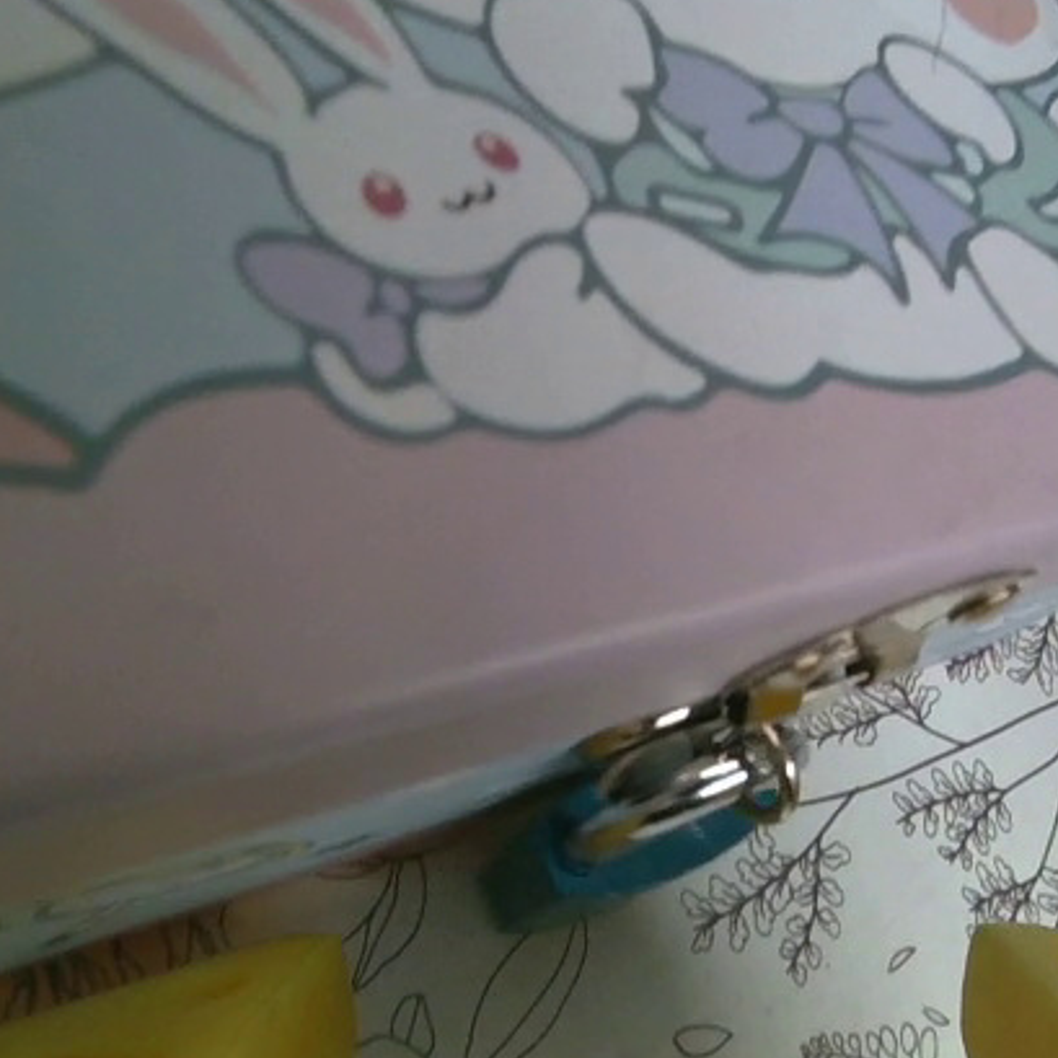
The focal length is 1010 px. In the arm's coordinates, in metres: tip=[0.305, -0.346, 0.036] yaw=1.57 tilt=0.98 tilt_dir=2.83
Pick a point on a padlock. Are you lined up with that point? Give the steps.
Padlock: at (583, 865)
Going straight down, the gripper lands at: (591, 991)
Offset right in the image ≈ -0.010 m
Offset up in the image ≈ 0.008 m
Image right, in the arm's axes = (cos(yaw), sin(yaw)) = (cos(1.57), sin(1.57)) = (0.001, 1.000)
Image up, in the arm's axes = (-sin(yaw), cos(yaw)) = (-1.000, 0.001)
Move = offset right * image right + offset up * image up = -0.010 * (0.001, 1.000) + 0.008 * (-1.000, 0.001) = (-0.008, -0.010) m
Goal = tip + move = (0.305, -0.346) + (-0.008, -0.010) = (0.297, -0.356) m
Distance to move = sqrt((-0.008)^2 + (-0.010)^2) = 0.013 m
Lined up (within 0.02 m)? 0.013 < 0.02, so yes
